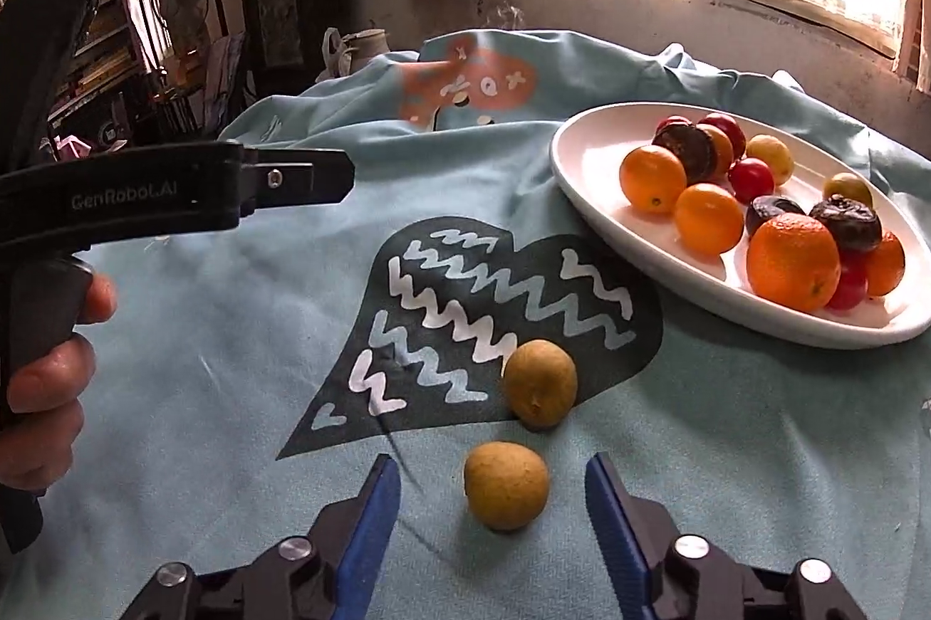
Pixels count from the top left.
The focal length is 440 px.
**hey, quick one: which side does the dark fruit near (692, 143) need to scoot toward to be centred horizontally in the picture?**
left

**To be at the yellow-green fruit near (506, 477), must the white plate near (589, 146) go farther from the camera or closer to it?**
closer

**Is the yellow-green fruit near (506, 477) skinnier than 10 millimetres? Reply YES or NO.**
NO

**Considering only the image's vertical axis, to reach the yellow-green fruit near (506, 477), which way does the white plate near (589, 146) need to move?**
down

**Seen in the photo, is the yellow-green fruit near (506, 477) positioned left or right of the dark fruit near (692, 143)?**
left

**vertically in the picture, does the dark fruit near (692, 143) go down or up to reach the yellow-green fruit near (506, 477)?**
down

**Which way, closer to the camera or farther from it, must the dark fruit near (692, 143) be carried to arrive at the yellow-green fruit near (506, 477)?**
closer

